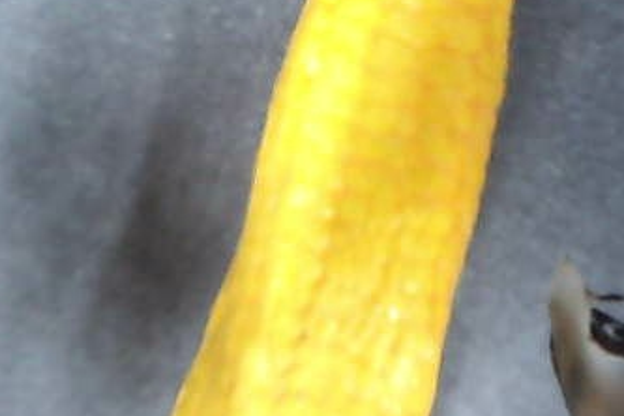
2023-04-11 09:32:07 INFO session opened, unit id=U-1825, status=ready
how much sideways and how much vertical for the gripper to target the corn located at 383,171 0.016 metres right and 0.028 metres up.
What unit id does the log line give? U-1825
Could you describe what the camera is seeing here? A long yellow object that looks like an ear of corn runs from the top of the view to the bottom, lying on a plain grey surface. A soft dark shadow falls on the surface to its left. At the lower right edge there is a pale, pointed piece with dark markings, probably part of the gripper.
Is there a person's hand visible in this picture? No, there isn't.
